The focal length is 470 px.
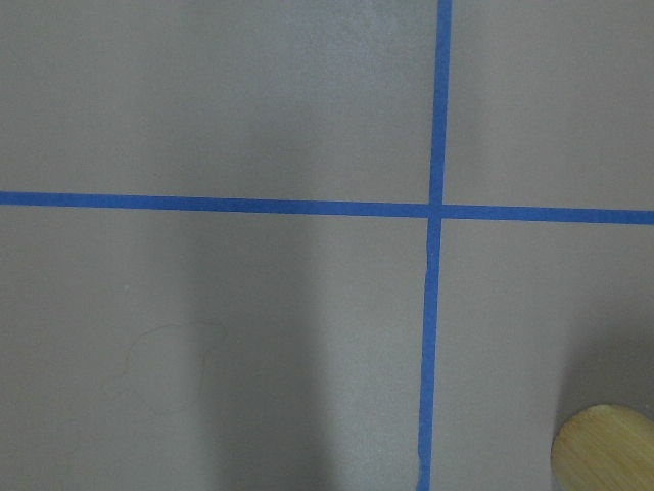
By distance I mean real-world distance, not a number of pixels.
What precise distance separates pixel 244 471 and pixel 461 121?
0.304 m

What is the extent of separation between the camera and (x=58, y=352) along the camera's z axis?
1.187 ft

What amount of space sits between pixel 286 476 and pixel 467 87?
0.314 metres

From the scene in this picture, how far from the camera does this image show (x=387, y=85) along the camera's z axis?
0.339m

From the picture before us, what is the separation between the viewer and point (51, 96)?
0.352 m

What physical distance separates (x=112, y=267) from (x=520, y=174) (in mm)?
307

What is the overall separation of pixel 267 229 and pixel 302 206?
3.2 cm

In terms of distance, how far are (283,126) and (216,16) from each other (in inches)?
3.67

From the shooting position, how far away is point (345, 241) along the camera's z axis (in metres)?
0.345

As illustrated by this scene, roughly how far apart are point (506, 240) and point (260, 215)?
0.179m

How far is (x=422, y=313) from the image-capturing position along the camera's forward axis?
34.4 centimetres

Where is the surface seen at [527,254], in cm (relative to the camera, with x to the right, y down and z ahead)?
(14.3, 0.7, 33.8)

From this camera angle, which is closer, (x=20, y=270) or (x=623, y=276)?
(x=623, y=276)

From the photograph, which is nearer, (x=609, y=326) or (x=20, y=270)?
(x=609, y=326)

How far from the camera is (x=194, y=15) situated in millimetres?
344

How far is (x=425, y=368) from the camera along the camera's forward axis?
1.135ft

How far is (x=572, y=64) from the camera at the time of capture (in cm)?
33.0

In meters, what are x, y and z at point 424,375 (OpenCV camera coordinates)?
(0.071, 0.097, 0.346)

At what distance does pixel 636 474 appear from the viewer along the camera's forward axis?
0.863 feet

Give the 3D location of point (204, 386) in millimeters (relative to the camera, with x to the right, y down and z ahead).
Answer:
(-93, 107, 356)
